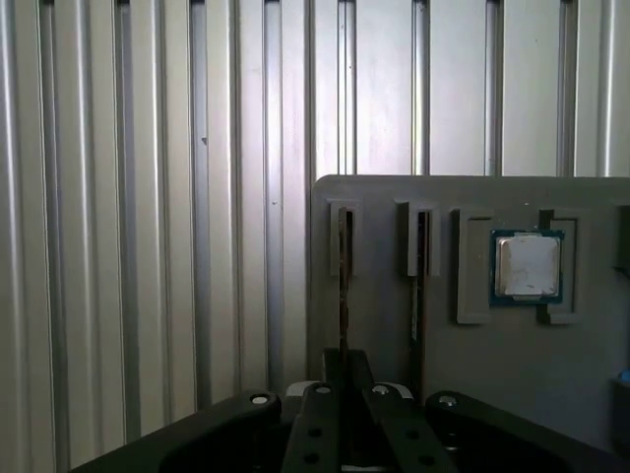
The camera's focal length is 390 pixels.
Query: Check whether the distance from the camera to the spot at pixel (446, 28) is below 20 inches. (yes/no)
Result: Yes
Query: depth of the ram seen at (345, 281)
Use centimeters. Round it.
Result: 19
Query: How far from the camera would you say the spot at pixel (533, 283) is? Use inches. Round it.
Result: 8
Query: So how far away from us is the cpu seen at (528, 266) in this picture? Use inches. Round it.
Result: 7
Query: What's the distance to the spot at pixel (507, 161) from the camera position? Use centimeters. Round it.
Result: 21
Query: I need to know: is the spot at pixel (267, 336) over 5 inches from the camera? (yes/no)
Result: Yes
